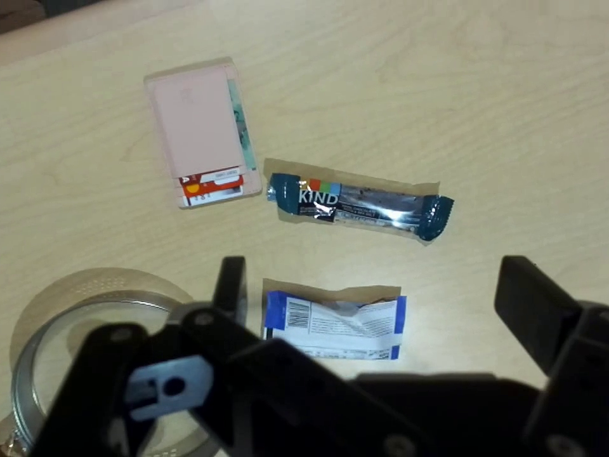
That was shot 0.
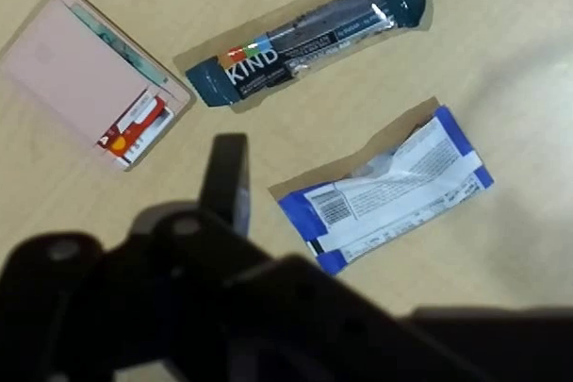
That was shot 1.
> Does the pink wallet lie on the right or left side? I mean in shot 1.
left
